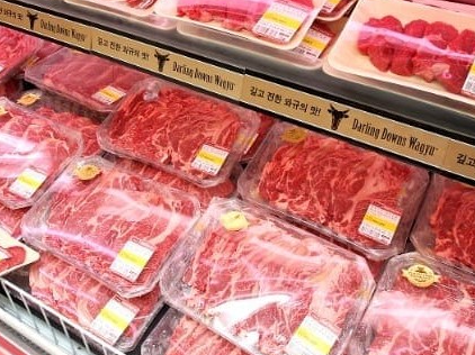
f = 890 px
Query: Can you estimate how far the small meat package at [445, 54] is from the packaged raw beef at [270, 289]? [millimeters]
Result: 330 mm.
Query: How far does the camera sit from the small meat package at [445, 54]? [millimeters]
Result: 913 mm.
Query: What is the depth value of the packaged raw beef at [270, 289]? [millimeters]
Result: 1019 mm.
